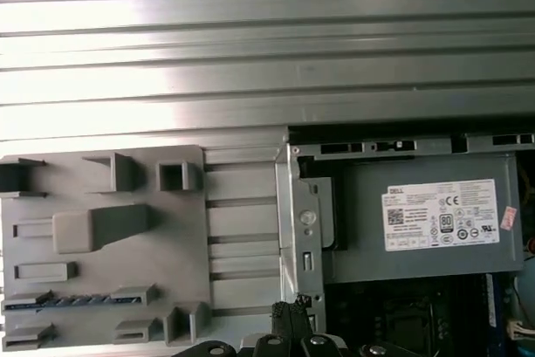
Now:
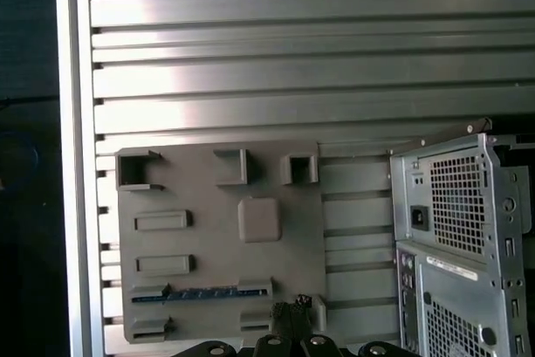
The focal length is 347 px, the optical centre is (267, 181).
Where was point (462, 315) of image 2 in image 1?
hidden
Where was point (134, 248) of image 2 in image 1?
[13, 255]
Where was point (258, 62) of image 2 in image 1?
[145, 68]
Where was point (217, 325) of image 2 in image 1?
[100, 331]
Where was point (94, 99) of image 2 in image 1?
out of view
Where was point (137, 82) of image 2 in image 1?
[24, 89]
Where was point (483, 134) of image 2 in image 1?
[288, 145]
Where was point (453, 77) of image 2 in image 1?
[344, 81]
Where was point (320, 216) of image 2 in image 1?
[204, 224]
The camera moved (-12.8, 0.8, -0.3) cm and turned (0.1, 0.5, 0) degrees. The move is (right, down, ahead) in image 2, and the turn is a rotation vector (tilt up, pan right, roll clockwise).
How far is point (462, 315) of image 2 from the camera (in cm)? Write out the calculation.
Match in image 1: hidden, so can't triangulate
Depth by eye: about 25.5 cm
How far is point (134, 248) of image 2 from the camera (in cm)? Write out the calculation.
Match in image 1: (13, 255)
Lens distortion: small
Without the rotation = (13, 255) rotated by (-0.1, -0.5, 0) degrees = (8, 256)
Disparity in x = 8 - 134 = -126 px
Pixels from centre = 8 - 267 = -259 px
Depth = (focal length * move right - pixels from centre * move ahead) / disparity = (347 * (-12.8) - (-259) * (-0.3)) / (-126) = (-4441.6 - 77.7) / (-126) = -4519.3 / (-126) = 35.9 cm
